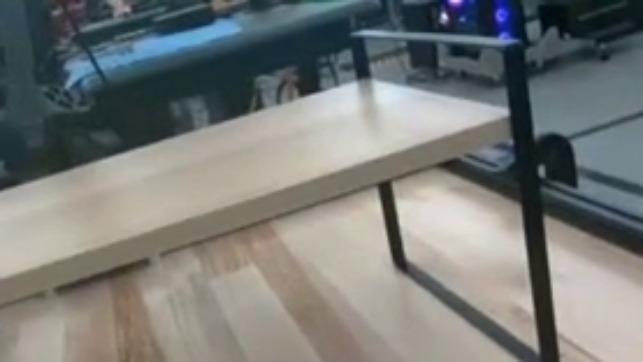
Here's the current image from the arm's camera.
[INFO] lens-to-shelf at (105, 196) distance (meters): 0.40
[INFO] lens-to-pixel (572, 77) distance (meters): 3.98
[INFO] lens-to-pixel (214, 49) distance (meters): 1.12
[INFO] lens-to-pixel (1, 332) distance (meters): 0.64
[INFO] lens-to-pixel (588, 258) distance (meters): 0.55
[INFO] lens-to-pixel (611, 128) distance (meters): 3.46
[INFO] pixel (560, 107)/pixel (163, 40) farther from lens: pixel (560, 107)
